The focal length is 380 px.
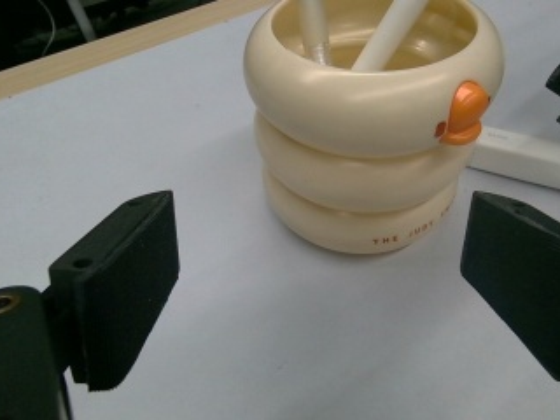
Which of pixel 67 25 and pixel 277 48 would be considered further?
pixel 67 25

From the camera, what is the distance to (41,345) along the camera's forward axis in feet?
0.186

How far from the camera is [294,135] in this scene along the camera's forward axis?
0.461 ft

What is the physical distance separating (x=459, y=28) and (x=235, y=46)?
22.2 centimetres

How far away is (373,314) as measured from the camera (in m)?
0.171

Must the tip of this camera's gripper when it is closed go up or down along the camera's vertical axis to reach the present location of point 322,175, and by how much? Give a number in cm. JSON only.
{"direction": "up", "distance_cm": 2.0}

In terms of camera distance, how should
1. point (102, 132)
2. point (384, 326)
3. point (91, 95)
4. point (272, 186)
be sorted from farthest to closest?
point (91, 95), point (102, 132), point (272, 186), point (384, 326)

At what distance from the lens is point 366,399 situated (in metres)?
0.149

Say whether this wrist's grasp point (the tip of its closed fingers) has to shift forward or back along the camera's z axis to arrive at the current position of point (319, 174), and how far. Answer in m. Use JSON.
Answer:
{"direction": "forward", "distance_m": 0.039}

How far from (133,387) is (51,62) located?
0.355 m

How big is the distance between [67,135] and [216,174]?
0.399 ft

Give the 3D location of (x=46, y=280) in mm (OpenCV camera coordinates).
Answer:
(-120, 36, 198)

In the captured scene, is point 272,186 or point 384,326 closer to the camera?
point 384,326

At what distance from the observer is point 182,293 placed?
0.613ft

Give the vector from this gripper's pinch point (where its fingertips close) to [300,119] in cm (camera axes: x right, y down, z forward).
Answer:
(-0.8, -3.8, 2.1)

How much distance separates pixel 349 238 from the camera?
17.2 centimetres

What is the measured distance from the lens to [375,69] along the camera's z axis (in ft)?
0.549

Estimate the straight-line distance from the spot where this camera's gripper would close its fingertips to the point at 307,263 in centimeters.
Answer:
8.2

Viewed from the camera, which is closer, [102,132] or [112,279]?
[112,279]

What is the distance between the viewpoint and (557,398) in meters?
0.143

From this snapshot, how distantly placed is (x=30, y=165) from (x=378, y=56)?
232mm

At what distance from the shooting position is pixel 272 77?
0.135 metres

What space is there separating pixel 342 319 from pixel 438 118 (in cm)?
9.6

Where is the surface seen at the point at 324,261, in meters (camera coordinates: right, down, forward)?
(0.023, 0.026, 0.191)

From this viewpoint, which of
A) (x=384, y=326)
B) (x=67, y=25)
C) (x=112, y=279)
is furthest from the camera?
(x=67, y=25)

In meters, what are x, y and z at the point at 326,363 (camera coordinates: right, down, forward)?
(0.020, 0.065, 0.159)

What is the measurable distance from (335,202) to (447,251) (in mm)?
73
